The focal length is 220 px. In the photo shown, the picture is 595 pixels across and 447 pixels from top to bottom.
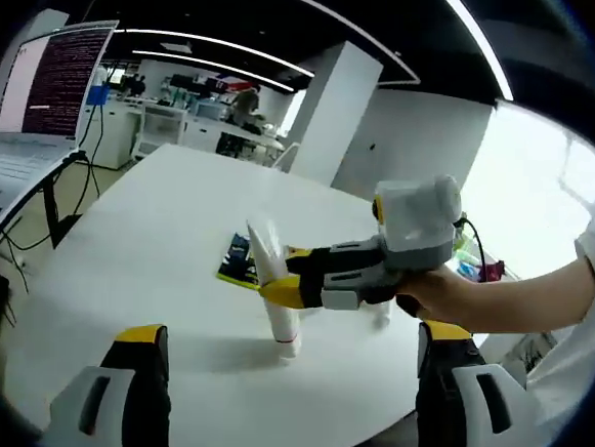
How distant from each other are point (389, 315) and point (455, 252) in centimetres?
126.3

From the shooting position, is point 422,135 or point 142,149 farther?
point 422,135

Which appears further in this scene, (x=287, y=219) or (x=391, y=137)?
(x=391, y=137)

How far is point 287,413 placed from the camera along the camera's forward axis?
0.569 ft

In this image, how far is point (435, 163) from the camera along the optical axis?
2.355 m

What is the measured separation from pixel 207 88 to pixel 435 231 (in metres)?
5.527

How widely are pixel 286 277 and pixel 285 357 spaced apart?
0.127 meters

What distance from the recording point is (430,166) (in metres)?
2.430

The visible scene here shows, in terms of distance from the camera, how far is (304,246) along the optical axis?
0.542 m

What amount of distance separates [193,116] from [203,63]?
3629mm

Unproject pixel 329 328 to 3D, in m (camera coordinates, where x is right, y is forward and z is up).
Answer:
(0.053, 0.325, -0.172)

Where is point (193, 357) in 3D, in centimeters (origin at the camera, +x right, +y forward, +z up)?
(-12.1, 19.5, -15.5)

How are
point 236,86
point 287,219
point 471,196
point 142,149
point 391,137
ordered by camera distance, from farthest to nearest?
point 236,86, point 391,137, point 471,196, point 142,149, point 287,219

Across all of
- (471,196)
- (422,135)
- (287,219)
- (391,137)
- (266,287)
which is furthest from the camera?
(391,137)

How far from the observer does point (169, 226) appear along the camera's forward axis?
0.387m

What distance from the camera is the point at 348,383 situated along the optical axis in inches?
9.24

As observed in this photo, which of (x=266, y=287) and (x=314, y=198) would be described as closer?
(x=266, y=287)

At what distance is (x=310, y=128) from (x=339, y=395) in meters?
2.950

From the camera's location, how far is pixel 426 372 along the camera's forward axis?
0.063m

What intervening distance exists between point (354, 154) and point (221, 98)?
3372 millimetres

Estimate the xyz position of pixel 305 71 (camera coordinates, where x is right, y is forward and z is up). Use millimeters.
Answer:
(208, 4191, 3575)

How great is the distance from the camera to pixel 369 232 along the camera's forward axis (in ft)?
2.850

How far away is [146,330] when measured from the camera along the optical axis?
0.263 feet
